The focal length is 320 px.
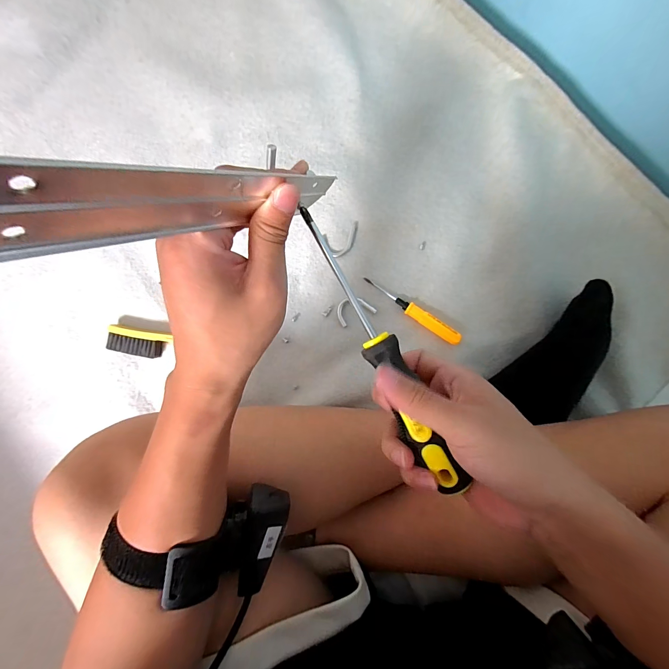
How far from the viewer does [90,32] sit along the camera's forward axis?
430 millimetres

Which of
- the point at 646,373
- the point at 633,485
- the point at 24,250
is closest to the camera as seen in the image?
the point at 24,250

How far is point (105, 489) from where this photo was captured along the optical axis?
0.241 meters

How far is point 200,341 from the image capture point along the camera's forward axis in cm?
16.9

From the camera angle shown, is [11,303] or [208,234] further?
[11,303]

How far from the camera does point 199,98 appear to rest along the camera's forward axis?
40.2 cm

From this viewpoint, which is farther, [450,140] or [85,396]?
[85,396]

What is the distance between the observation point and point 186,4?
423 millimetres

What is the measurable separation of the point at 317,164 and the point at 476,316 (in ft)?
0.852

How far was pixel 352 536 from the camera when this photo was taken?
1.041 feet

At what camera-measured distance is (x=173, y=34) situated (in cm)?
42.7

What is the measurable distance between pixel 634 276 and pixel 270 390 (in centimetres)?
41.2

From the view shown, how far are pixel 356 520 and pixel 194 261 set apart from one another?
29.1 cm

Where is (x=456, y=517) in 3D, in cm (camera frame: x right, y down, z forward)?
(10.5, 15.8, 27.6)

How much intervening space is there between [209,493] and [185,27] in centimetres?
56.7

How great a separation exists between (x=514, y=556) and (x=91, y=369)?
48.8cm

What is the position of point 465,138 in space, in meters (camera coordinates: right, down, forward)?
(0.149, -0.224, 0.366)

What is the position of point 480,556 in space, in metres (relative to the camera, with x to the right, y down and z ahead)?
(0.120, 0.182, 0.263)

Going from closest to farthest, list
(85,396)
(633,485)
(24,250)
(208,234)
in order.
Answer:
(24,250) → (208,234) → (633,485) → (85,396)

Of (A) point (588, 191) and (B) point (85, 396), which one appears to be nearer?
(A) point (588, 191)

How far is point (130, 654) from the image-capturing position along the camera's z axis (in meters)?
0.181

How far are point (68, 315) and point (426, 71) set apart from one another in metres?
0.529

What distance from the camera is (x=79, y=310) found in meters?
0.413
